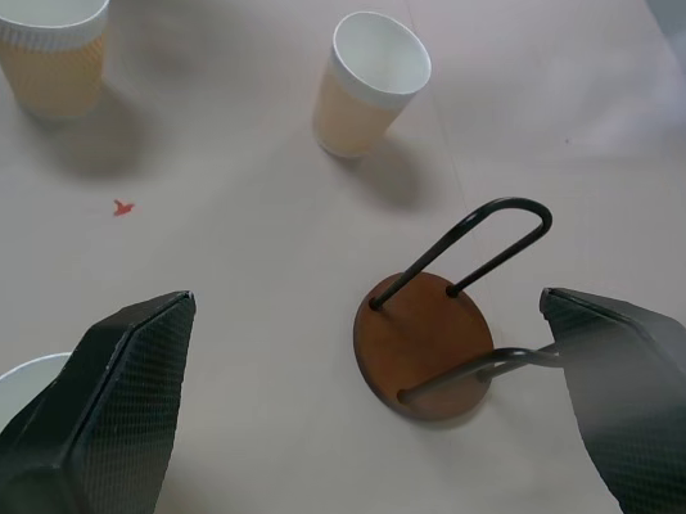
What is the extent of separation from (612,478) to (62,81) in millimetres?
328

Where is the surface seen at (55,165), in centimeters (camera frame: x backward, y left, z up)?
(-30.9, 17.8, 5.7)

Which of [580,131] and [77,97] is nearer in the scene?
[77,97]

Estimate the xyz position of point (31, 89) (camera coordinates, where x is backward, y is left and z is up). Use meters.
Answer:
(-0.295, 0.185, 0.100)

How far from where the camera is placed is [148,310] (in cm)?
8.4

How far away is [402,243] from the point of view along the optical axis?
0.382 m

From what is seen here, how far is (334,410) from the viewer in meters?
0.313

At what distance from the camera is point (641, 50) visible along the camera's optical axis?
0.640 meters

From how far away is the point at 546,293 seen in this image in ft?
0.344

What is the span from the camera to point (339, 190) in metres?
0.383

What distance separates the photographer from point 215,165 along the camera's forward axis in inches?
13.86

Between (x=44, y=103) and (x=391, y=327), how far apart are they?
0.861 feet

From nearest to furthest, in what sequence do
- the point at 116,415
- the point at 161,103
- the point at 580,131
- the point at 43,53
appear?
1. the point at 116,415
2. the point at 43,53
3. the point at 161,103
4. the point at 580,131

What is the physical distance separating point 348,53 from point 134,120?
0.505ft

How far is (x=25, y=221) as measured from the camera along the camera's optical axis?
288 mm

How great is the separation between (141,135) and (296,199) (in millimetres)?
113

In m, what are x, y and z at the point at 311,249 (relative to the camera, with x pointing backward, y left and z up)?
(-0.353, 0.022, 0.004)

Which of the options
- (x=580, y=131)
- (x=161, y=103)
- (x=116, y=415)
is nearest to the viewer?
(x=116, y=415)

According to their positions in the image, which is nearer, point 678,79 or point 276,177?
point 276,177

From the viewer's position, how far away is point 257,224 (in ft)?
1.135

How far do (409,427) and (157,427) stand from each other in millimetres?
267

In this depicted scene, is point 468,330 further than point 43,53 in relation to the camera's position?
Yes

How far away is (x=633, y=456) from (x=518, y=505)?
0.957 ft
